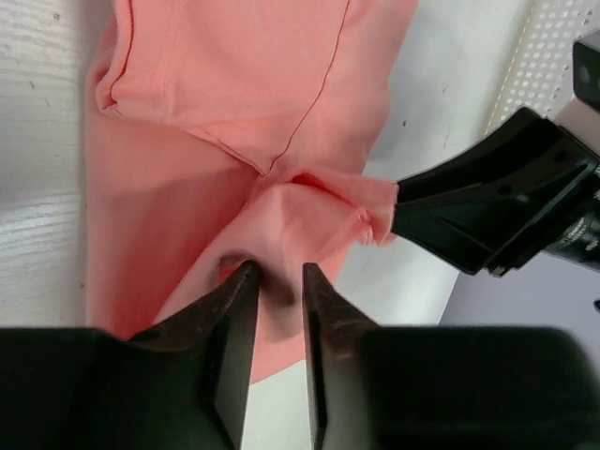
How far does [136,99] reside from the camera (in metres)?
0.16

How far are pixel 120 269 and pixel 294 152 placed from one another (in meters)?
0.13

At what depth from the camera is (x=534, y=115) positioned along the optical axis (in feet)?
0.76

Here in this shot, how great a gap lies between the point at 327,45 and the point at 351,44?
2.6 cm

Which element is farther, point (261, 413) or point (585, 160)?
point (261, 413)

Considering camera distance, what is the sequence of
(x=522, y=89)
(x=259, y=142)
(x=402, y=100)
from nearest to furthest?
(x=259, y=142)
(x=402, y=100)
(x=522, y=89)

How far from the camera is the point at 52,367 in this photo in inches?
1.30

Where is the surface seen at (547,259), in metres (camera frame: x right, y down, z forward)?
(0.467, 0.056, 0.669)

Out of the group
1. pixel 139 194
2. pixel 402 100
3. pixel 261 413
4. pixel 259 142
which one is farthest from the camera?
pixel 261 413

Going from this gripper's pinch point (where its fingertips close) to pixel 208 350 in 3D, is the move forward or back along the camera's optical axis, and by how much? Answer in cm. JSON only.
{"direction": "back", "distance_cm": 7.6}

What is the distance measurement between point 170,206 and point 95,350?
0.541ft

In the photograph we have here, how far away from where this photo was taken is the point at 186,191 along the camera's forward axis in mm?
199

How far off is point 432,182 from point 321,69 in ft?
0.35

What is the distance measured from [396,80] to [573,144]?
0.481ft

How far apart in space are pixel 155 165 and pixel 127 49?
5.6cm

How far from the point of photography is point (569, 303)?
2.159 ft

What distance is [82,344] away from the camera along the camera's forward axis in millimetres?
37

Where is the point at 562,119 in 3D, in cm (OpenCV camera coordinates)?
(17.0, -6.9, 23.0)

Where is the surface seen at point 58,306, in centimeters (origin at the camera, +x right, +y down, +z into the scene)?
(-11.4, 3.8, 17.8)

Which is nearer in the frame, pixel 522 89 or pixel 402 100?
pixel 402 100

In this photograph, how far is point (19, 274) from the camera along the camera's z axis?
0.16 meters

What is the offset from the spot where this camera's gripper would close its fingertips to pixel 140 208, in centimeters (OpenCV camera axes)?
(-7.2, -2.7, 3.6)

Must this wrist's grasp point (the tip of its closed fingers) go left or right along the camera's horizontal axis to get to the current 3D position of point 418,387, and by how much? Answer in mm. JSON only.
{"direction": "right", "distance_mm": 16}

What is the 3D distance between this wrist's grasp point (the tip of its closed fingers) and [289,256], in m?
0.02

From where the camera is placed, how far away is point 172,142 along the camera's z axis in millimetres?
183

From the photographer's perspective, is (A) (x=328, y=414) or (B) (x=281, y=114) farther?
(B) (x=281, y=114)

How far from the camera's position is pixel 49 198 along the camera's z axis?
157 millimetres
